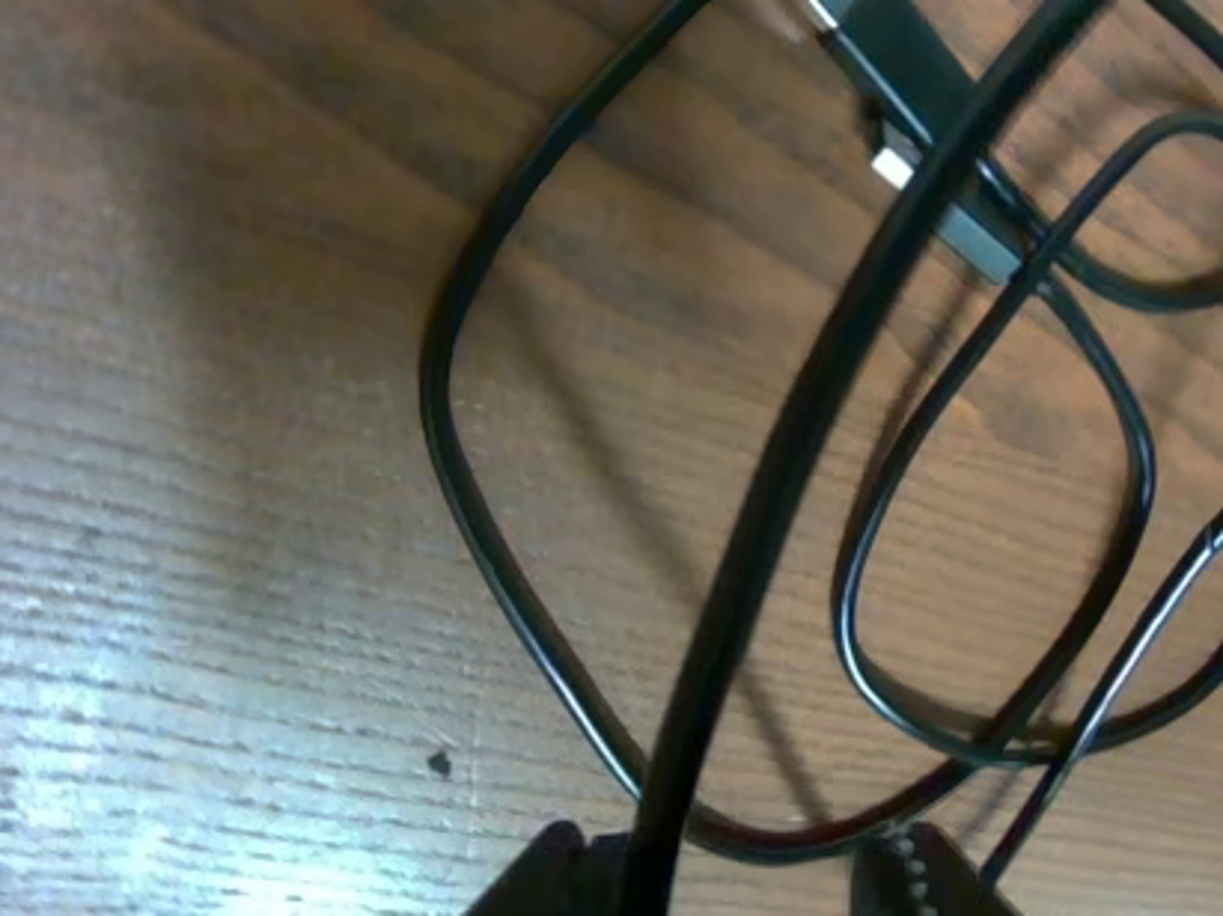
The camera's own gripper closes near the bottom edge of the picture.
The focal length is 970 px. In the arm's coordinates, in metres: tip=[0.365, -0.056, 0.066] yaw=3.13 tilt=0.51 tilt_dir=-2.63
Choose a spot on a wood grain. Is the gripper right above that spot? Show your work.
Wood grain: pixel (185, 747)
Going straight down, the gripper lands at: (547, 656)
Error right in the image ≈ -0.054 m
Error up in the image ≈ -0.010 m
Image right, in the arm's axes = (cos(yaw), sin(yaw)) = (cos(3.13), sin(3.13)) = (-1.000, 0.012)
Image up, in the arm's axes = (-sin(yaw), cos(yaw)) = (-0.012, -1.000)
Move = error right × image right + error up × image up = -0.054 × (-1.000, 0.012) + (-0.010) × (-0.012, -1.000) = (0.054, 0.009) m
Target = tip + move = (0.365, -0.056) + (0.054, 0.009) = (0.419, -0.047) m
Distance to move = √(0.054² + 0.009²) = 0.055 m
Lined up (within 0.02 m)? 0.055 ≥ 0.02, so no
